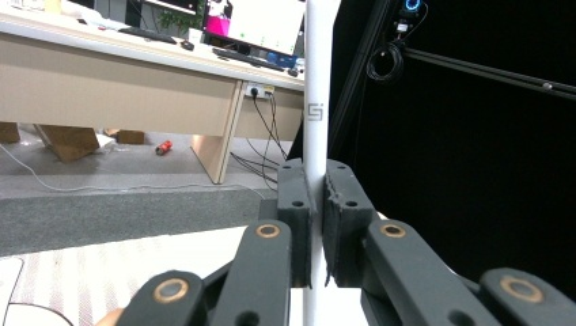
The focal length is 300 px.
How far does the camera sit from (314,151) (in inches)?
3.87

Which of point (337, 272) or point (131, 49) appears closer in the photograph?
point (337, 272)

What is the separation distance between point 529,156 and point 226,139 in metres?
1.419

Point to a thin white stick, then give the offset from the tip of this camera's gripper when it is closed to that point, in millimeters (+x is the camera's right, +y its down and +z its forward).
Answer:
[317,102], offset (0, -27, -20)

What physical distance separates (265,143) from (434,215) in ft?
5.366

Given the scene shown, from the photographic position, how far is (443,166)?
48.69 inches

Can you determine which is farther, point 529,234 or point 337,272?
point 529,234

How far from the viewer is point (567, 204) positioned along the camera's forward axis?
0.932 m

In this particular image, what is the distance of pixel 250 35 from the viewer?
186.9cm

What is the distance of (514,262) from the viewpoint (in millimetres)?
1038

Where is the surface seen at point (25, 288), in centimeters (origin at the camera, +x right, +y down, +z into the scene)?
(-27.3, 13.0, 30.5)

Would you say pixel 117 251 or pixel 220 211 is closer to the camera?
pixel 117 251

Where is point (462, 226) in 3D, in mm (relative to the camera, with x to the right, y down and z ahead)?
(707, 252, 1178)

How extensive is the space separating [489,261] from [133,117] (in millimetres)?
1669

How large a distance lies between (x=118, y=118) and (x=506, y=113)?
1646 millimetres

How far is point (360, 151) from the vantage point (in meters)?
1.578

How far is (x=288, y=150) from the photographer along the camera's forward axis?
1890mm

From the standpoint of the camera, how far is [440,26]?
1.220 m
